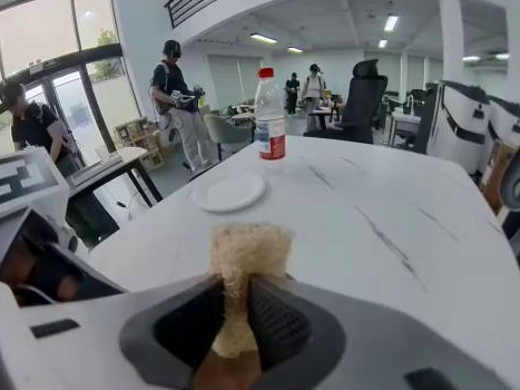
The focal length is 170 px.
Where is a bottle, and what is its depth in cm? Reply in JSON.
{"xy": [271, 134], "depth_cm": 33.7}
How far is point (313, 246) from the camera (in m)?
0.209
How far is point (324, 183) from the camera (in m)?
0.324
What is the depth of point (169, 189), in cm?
209.1
